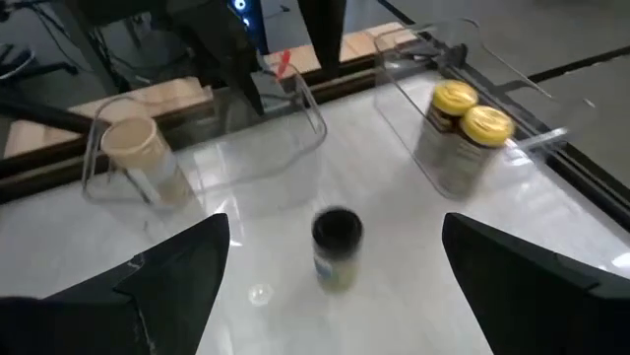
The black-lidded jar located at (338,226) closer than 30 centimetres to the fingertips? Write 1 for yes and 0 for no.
1
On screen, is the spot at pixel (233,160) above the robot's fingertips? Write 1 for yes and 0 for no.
1
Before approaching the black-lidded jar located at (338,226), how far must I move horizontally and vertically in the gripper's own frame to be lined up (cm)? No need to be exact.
right 1 centimetre, down 8 centimetres
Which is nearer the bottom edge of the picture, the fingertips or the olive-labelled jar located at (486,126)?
the fingertips
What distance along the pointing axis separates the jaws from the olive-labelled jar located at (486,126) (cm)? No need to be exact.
23 centimetres
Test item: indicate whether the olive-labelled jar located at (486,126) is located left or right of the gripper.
right
